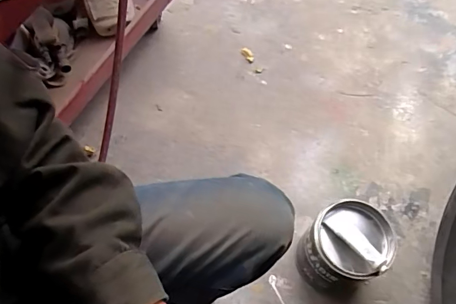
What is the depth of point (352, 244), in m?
0.76
